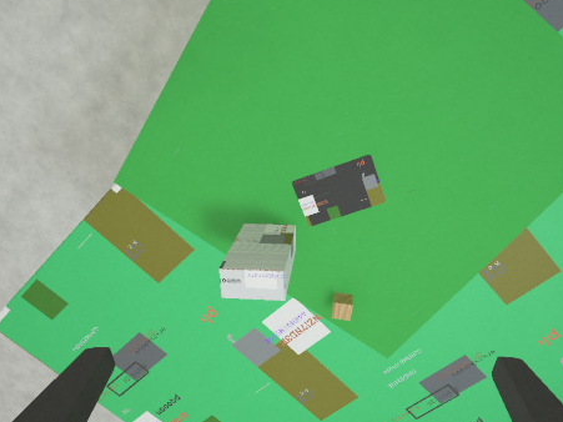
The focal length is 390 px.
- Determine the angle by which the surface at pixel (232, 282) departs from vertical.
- 90°
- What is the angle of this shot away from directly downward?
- 22°
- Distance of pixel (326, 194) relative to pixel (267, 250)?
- 90mm
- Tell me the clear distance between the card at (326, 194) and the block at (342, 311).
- 87mm
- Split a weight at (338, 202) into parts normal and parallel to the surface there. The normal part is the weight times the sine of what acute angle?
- 90°
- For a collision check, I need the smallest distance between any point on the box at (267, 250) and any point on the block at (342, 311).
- 70mm
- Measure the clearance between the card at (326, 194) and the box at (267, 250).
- 13mm
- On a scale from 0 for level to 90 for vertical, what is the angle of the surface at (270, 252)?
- 90°
